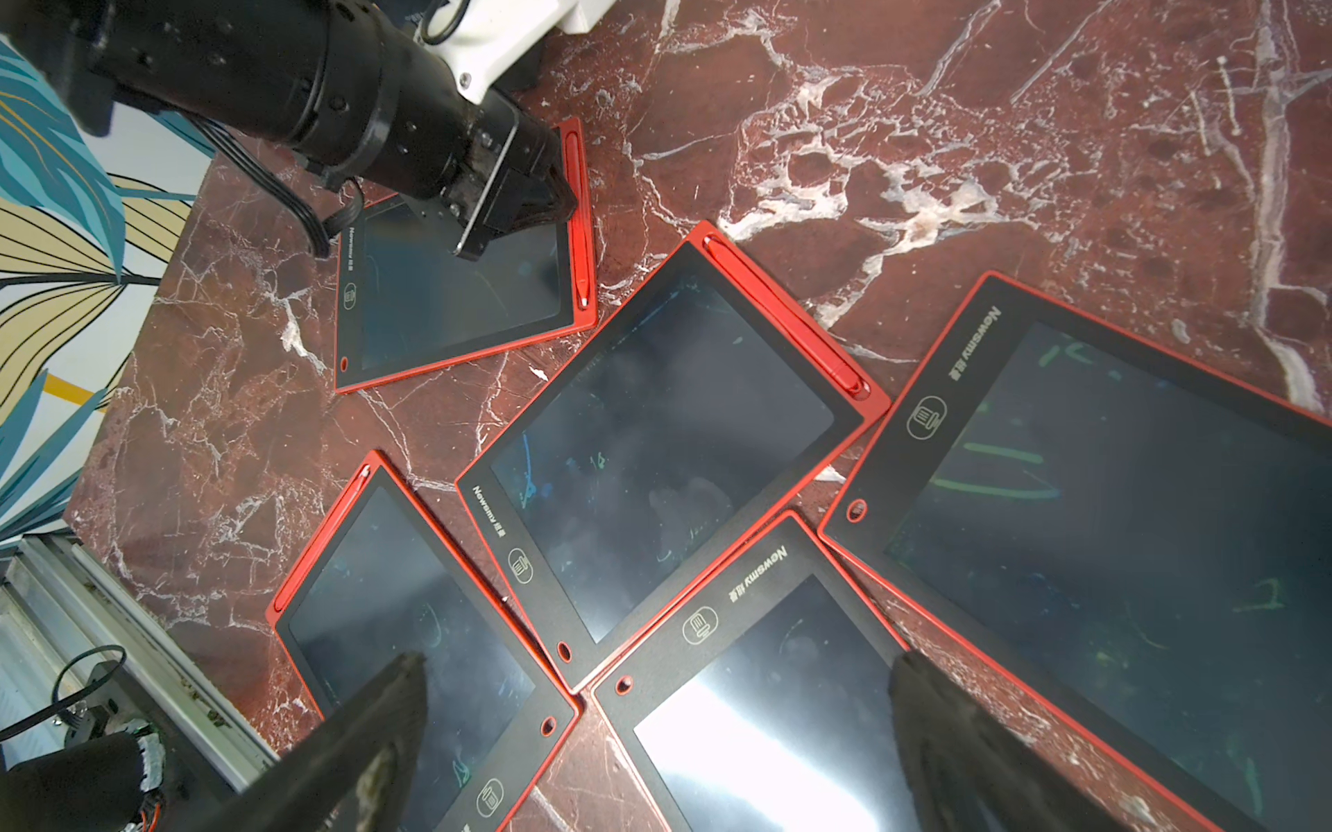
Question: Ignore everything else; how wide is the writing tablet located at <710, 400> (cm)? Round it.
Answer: 14 centimeters

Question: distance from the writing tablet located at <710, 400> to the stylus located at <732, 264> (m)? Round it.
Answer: 0.07 meters

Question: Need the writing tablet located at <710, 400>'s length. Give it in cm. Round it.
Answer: 22 centimeters

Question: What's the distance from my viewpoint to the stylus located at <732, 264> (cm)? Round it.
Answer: 27 centimeters

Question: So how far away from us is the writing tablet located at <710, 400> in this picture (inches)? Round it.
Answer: 10 inches

